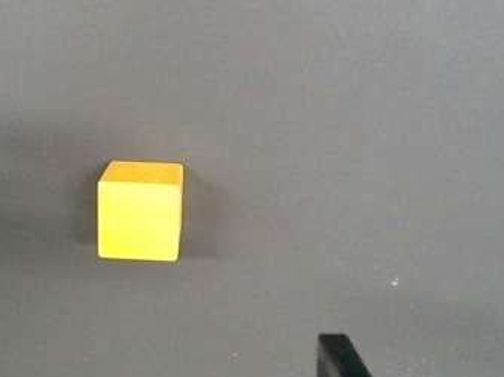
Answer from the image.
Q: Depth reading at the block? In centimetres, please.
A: 35.8 cm
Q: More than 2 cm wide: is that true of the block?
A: yes
